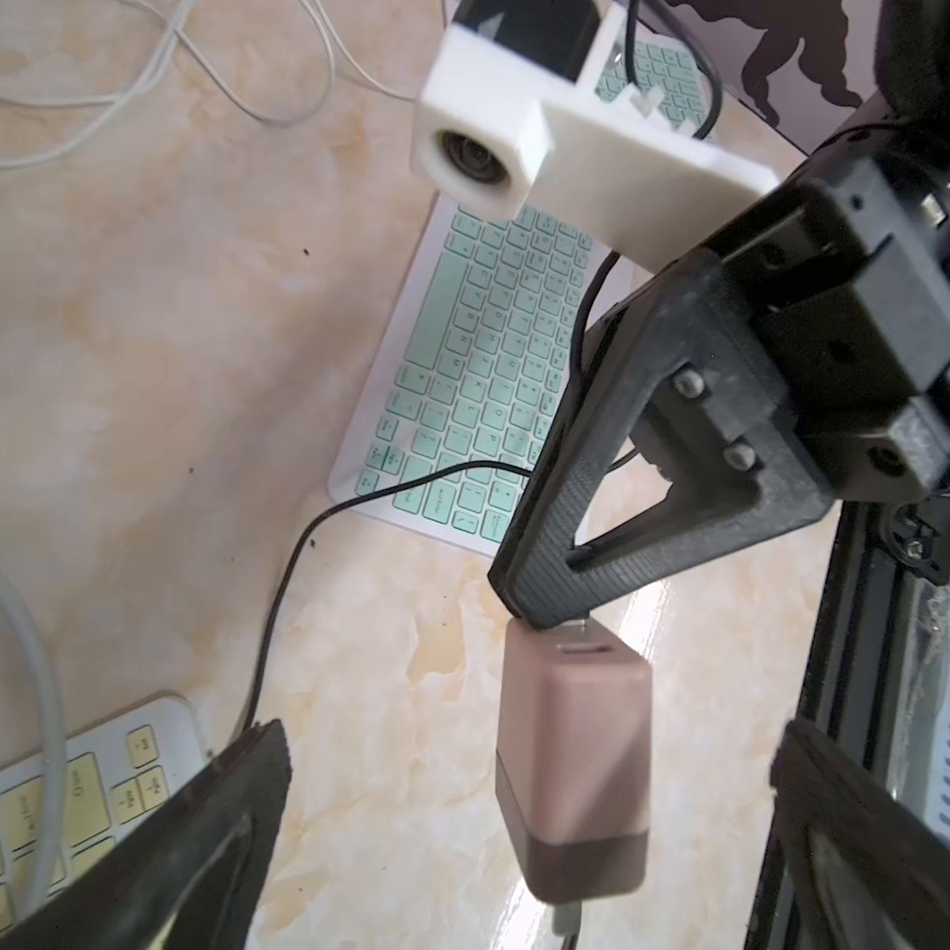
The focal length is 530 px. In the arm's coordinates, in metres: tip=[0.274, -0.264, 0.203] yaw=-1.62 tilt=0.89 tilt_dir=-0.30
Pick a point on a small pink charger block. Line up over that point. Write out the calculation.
Small pink charger block: pixel (571, 773)
Spot straight below the gripper: (413, 712)
Error right in the picture ~ 0.012 m
Error up in the picture ~ -0.003 m
Picture right, in the arm's axes = (cos(yaw), sin(yaw)) = (cos(-1.62), sin(-1.62)) = (-0.049, -0.999)
Picture up, in the arm's axes = (-sin(yaw), cos(yaw)) = (0.999, -0.049)
Move = error right * picture right + error up * picture up = 0.012 * (-0.049, -0.999) + (-0.003) * (0.999, -0.049) = (-0.004, -0.012) m
Target = tip + move = (0.274, -0.264) + (-0.004, -0.012) = (0.270, -0.276) m
Distance to move = sqrt((-0.004)**2 + (-0.012)**2) = 0.013 m
Already lined up (within 0.02 m)? 0.013 < 0.02, so yes
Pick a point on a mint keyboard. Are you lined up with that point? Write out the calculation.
Mint keyboard: pixel (480, 353)
Spot straight below the gripper: (413, 712)
Error right in the picture ~ 0.028 m
Error up in the picture ~ 0.197 m
Picture right, in the arm's axes = (cos(yaw), sin(yaw)) = (cos(-1.62), sin(-1.62)) = (-0.049, -0.999)
Picture up, in the arm's axes = (-sin(yaw), cos(yaw)) = (0.999, -0.049)
Move = error right * picture right + error up * picture up = 0.028 * (-0.049, -0.999) + 0.197 * (0.999, -0.049) = (0.195, -0.038) m
Target = tip + move = (0.274, -0.264) + (0.195, -0.038) = (0.469, -0.302) m
Distance to move = sqrt(0.195**2 + (-0.038)**2) = 0.199 m
Lined up (within 0.02 m)? 0.199 >= 0.02, so no
